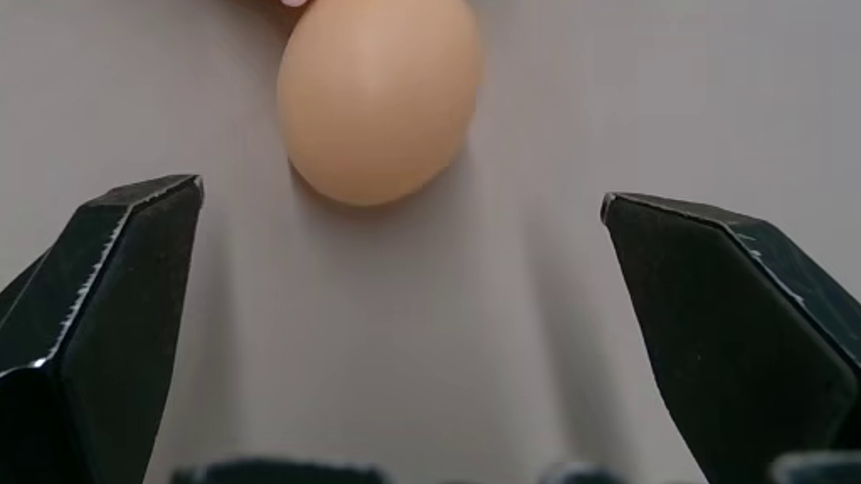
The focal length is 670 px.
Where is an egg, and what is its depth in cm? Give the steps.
Position in the image: (380, 66)
Edge pixels: (284, 53), (471, 115)
Size in the image = sqrt((471 - 284)^2 + (115 - 53)^2) = 197 px
Actual size ≈ 3.6 cm
Distance = focal length * actual size / size in the image = 670 * 3.6 / 197 = 12.2 cm
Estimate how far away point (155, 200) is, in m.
0.081
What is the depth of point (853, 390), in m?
0.057
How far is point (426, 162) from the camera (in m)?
0.119
